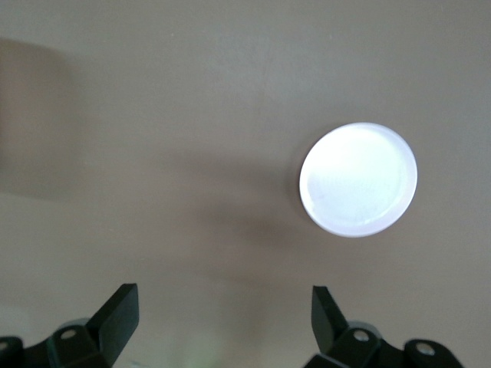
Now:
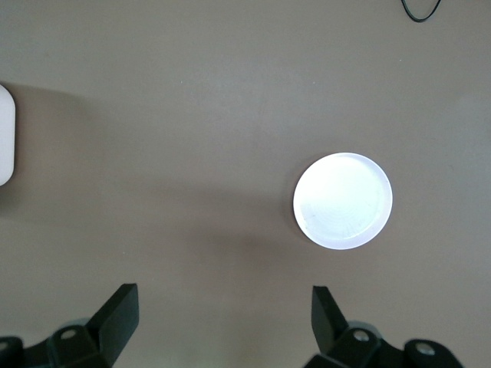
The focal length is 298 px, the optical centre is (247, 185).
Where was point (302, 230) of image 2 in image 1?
[309, 213]
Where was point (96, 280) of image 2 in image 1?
[82, 257]
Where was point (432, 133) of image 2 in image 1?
[472, 102]
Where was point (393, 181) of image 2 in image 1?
[419, 159]
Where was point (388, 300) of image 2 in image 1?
[402, 293]
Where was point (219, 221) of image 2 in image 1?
[215, 199]
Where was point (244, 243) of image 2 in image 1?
[242, 224]
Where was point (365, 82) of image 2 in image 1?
[394, 37]
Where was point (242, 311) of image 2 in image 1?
[238, 297]
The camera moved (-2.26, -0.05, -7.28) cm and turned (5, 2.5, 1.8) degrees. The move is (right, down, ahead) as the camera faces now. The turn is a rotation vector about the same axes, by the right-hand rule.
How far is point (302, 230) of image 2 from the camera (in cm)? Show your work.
Match in image 1: (309, 213)
Lens distortion: small
Without the rotation = (309, 213) rotated by (-5, -2.5, -1.8) degrees = (297, 237)
Shift in y = 237 - 230 = 7 px, too small to triangulate
Estimated depth: about 56.5 cm
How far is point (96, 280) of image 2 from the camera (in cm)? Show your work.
Match in image 1: (82, 257)
Lens distortion: small
Without the rotation = (82, 257) rotated by (-5, -2.5, -1.8) degrees = (63, 293)
Shift in x = 63 - 96 = -33 px
Pixels from centre = 63 - 247 = -184 px
Depth = (focal length * move right - pixels from centre * move ahead) / shift = (298 * (-2.26) - (-184) * (-7.28)) / (-33) = (-673.48 - 1339.52) / (-33) = -2013 / (-33) = 61.0 cm
